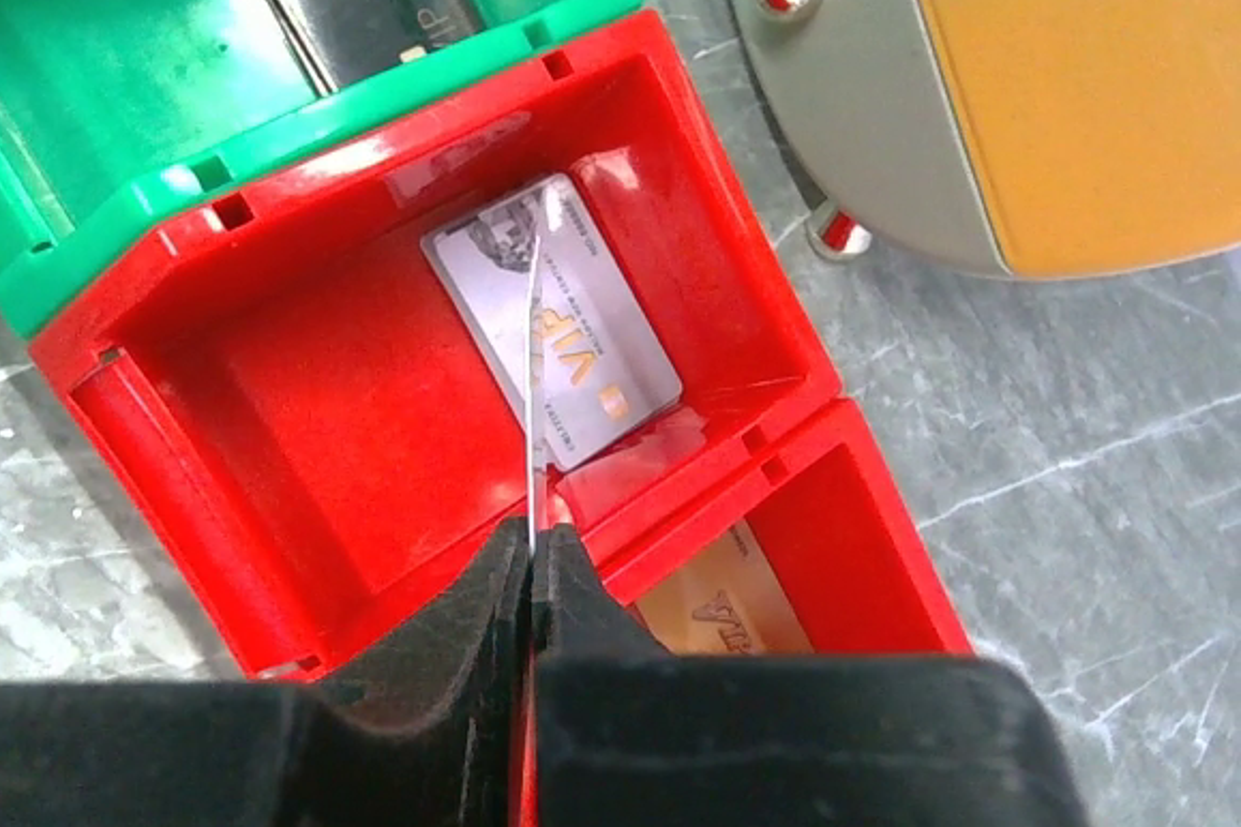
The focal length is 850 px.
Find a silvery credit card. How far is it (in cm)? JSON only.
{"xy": [609, 376], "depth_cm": 29.0}
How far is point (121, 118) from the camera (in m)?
0.246
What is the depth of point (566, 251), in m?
0.285
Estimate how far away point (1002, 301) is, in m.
0.372
